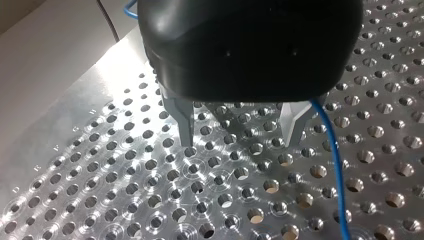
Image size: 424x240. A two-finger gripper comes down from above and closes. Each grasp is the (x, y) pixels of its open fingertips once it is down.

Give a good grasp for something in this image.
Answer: [[292, 155], [382, 188]]

